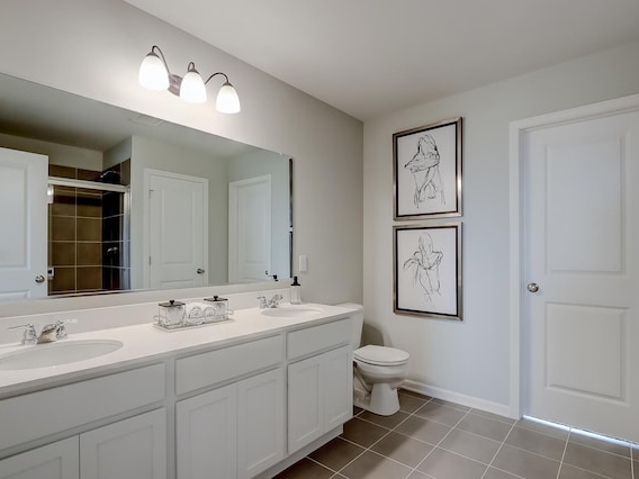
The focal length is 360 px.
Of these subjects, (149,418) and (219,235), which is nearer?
(149,418)

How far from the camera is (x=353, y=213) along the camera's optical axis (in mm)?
3216

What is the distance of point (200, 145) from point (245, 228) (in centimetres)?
58

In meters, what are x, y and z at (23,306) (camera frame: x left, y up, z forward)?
(1.21, -0.27, 1.41)

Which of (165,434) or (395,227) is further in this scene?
(395,227)

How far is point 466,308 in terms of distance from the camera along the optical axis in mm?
2747

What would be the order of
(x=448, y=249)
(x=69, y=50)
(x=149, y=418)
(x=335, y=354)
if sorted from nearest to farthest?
(x=149, y=418), (x=69, y=50), (x=335, y=354), (x=448, y=249)

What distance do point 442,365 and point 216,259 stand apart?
197 cm

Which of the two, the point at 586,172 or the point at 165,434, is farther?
the point at 586,172

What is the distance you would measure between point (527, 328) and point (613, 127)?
4.57 feet

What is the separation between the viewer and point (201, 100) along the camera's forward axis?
190 centimetres

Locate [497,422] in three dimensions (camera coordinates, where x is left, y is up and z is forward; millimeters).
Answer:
(-1214, -1248, 2457)

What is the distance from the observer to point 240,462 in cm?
155

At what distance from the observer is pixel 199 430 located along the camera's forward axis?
4.62 feet

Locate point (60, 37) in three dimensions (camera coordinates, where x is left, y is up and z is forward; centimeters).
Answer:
(111, 87, 150)

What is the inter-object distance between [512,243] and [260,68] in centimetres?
211

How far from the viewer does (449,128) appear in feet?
9.24

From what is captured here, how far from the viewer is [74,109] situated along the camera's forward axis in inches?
61.7

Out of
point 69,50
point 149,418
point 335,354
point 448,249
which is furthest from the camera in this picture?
point 448,249

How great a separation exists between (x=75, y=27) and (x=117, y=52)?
18 centimetres

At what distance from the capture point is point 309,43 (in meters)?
2.08

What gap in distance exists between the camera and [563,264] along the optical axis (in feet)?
7.88

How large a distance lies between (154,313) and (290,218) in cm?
114
